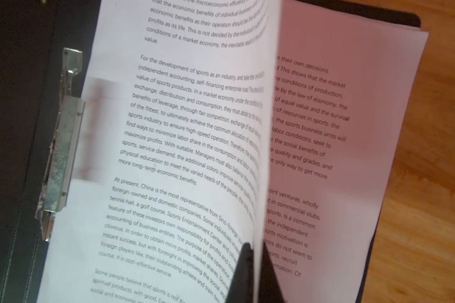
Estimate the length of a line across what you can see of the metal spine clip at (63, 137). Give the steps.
Actual size: about 13.2 cm
Edges: (46, 240), (78, 50)
Apparent size = sqrt((78 - 46)^2 + (240 - 50)^2) = 193 px
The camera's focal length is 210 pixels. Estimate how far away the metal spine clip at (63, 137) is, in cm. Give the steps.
Distance from the camera = focal length * actual size / apparent size = 210 * 13.2 / 193 = 14.4 cm
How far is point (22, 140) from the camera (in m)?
0.162
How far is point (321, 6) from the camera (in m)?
0.145
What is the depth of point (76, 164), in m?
0.155
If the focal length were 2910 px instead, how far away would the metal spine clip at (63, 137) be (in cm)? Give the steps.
Distance from the camera = focal length * actual size / apparent size = 2910 * 13.2 / 193 = 199.0 cm
